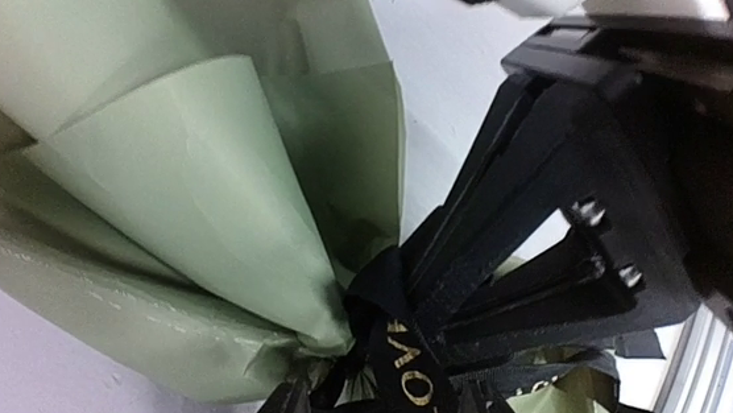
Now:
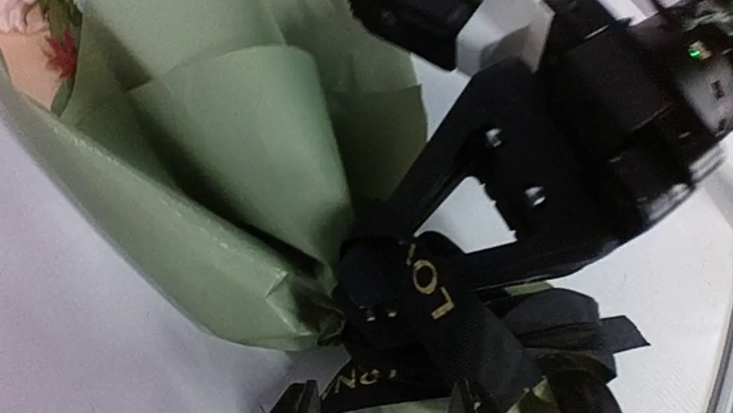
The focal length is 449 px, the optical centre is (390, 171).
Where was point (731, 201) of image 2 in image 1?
hidden
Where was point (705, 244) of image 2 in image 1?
hidden
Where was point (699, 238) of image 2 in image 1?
hidden
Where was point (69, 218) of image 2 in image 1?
out of view
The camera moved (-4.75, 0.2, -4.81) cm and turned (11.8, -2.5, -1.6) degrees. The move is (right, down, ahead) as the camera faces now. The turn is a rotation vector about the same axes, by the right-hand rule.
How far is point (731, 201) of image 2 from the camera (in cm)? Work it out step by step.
Same point in image 1: hidden, so can't triangulate
Estimated depth ≈ 40.3 cm
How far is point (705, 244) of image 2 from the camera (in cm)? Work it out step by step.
Same point in image 1: hidden, so can't triangulate
Estimated depth ≈ 35.0 cm
